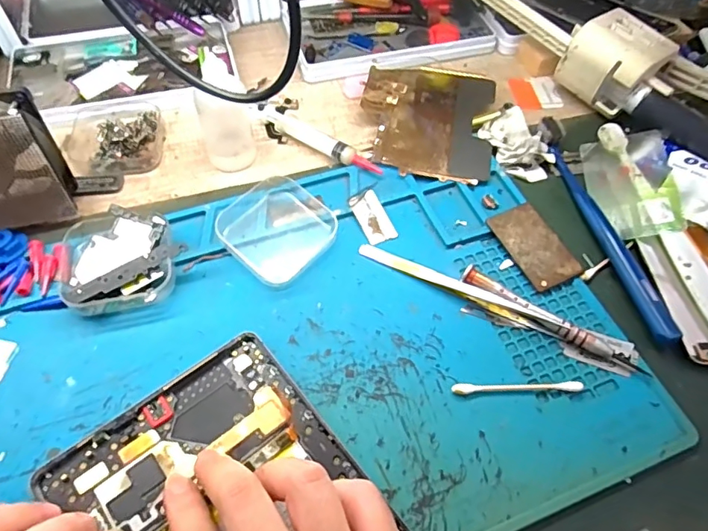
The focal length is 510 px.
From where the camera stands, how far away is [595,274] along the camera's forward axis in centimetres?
32.9

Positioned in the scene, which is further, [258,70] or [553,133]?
[258,70]

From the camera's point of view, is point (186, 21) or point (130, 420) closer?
point (130, 420)

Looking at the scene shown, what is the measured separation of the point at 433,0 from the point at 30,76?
0.36 m

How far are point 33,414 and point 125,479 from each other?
6.8cm

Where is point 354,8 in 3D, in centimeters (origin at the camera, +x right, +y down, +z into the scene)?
(0.0, -24.0, 47.6)

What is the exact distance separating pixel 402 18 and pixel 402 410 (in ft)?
1.23

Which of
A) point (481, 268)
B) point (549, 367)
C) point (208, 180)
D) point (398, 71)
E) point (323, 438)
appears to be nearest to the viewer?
point (323, 438)

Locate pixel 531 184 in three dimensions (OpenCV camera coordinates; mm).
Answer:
(130, -59, 373)

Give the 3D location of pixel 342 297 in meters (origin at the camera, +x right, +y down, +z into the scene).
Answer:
(-0.007, 0.020, 0.315)

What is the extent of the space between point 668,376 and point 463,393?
122 millimetres

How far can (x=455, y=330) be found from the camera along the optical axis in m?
0.30

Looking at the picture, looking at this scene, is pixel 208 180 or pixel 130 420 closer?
pixel 130 420

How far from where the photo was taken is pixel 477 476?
0.845ft

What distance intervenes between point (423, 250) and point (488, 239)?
0.04m

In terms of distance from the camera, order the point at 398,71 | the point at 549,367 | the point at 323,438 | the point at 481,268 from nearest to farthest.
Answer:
the point at 323,438, the point at 549,367, the point at 481,268, the point at 398,71

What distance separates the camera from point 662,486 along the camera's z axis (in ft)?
0.85

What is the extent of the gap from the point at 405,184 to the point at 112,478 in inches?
9.89

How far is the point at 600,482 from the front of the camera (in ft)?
0.84

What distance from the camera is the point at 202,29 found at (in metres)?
0.45

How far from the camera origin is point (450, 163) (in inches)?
14.60

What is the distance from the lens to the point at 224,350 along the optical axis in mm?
285

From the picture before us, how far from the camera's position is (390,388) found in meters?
0.28
